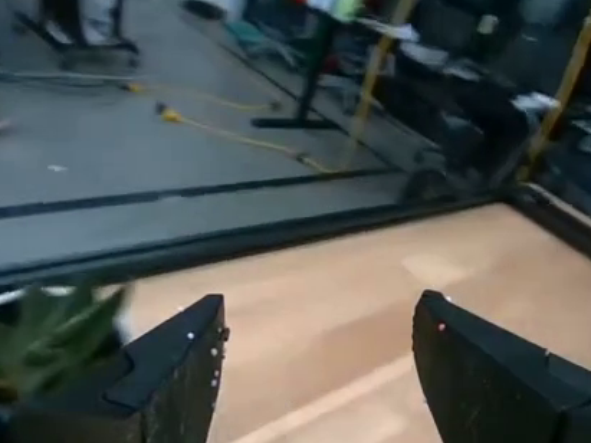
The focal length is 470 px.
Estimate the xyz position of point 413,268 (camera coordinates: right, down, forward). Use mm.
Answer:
(123, 50, 492)

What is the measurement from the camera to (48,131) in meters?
2.11

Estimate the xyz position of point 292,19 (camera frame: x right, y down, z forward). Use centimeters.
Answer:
(-3.2, -190.7, 446.1)

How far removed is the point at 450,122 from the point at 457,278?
10.125 feet

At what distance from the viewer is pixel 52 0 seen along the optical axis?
284.2 cm

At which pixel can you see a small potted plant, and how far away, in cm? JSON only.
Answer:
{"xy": [43, 340], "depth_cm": 18.0}

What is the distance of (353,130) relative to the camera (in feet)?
11.60

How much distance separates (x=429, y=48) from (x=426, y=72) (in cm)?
24.2

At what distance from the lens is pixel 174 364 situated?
69 mm

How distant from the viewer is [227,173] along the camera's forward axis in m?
2.36

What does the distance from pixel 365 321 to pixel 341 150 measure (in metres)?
2.82

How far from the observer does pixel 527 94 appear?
221.0cm

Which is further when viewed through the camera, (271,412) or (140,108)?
(140,108)

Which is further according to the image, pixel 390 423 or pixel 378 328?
pixel 378 328

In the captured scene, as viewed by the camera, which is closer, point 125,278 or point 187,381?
point 187,381

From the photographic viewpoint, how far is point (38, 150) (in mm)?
1943

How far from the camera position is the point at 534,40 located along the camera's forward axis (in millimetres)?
2436

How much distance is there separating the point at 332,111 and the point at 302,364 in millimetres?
3525
